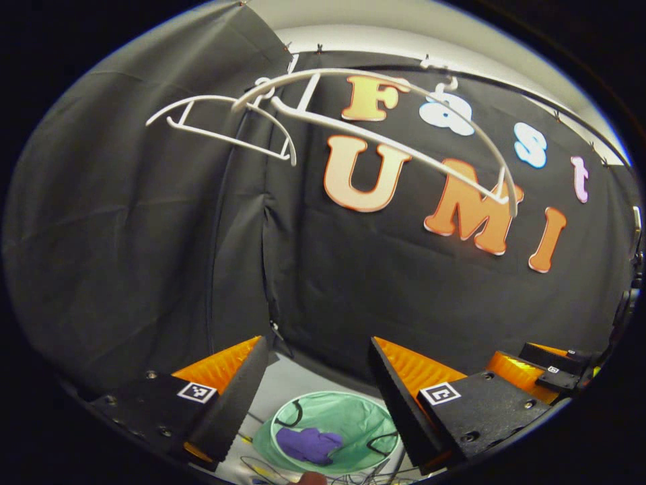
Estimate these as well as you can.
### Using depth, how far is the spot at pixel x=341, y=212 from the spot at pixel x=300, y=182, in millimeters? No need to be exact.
225 millimetres

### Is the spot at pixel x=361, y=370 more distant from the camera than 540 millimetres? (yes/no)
yes

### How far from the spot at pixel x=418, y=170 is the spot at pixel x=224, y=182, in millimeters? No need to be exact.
676 millimetres

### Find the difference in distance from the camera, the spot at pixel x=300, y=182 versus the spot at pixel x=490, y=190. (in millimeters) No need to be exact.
297 millimetres

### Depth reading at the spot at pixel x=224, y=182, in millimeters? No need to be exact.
687 millimetres

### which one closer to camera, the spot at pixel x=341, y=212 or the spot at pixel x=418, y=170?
the spot at pixel x=418, y=170

